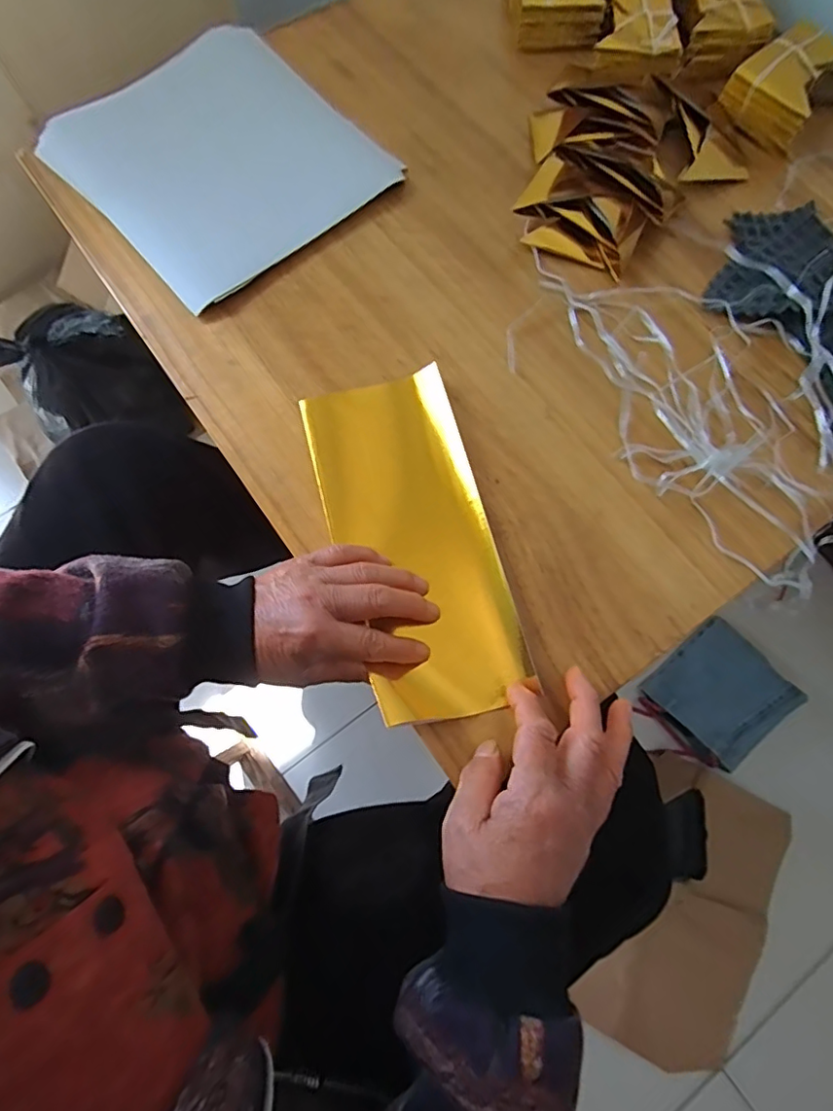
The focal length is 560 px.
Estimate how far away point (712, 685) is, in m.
0.78
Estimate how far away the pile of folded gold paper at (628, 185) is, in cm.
47.3
